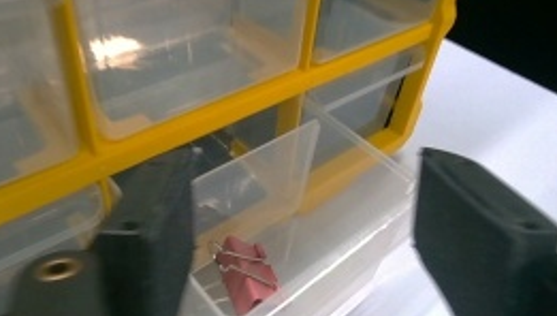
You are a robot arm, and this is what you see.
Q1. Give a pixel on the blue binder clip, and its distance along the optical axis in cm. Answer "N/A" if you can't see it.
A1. N/A

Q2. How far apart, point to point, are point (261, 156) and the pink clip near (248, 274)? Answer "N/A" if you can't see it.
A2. Around 6.4 cm, point to point.

